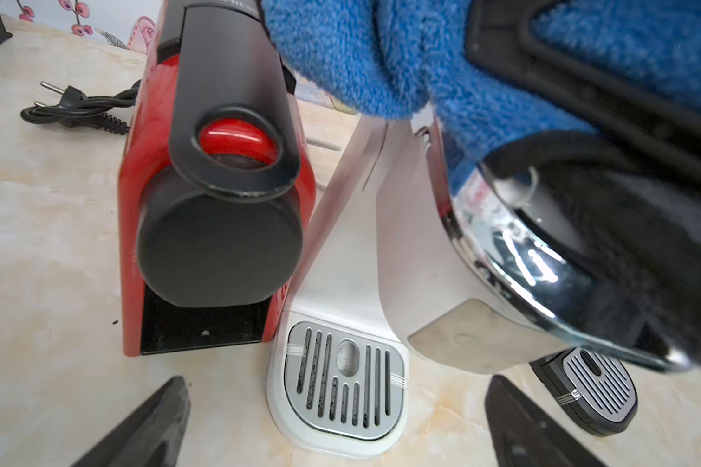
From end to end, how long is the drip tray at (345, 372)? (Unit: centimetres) 9.9 cm
